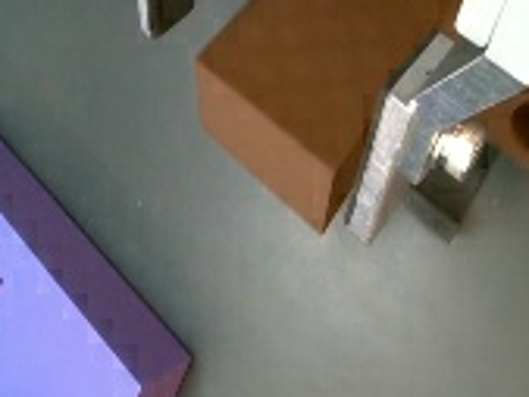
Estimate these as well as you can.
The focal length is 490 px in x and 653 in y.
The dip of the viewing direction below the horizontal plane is 69 degrees.
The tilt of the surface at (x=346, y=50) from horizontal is 40 degrees.
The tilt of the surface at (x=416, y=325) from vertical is 90 degrees.
